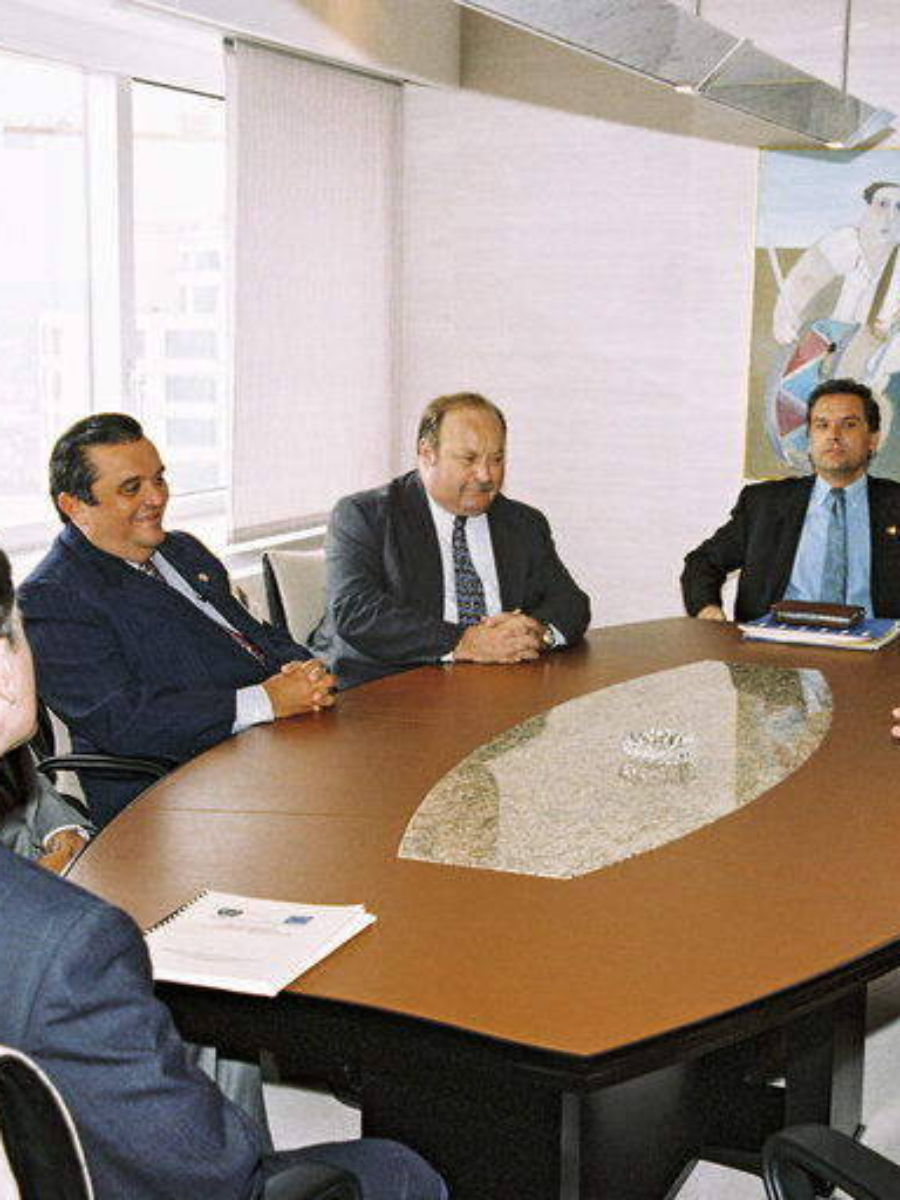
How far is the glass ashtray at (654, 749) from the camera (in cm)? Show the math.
Edge pixels: (620, 745), (697, 748)
True span ≈ 14.5 cm
Span in pixels = √((697 − 620)² + (748 − 745)²) = 77 px
Focal length ≈ 1550 px
Distance from the camera = focal length × true span ÷ span in pixels = 1550 × 14.5 ÷ 77 = 291.9 cm
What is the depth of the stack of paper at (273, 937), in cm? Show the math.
Edge pixels: (143, 940), (375, 916)
True span ≈ 29.7 cm
Span in pixels = √((375 − 143)² + (940 − 916)²) = 233 px
Distance from the camera = focal length × true span ÷ span in pixels = 1550 × 29.7 ÷ 233 = 197.6 cm
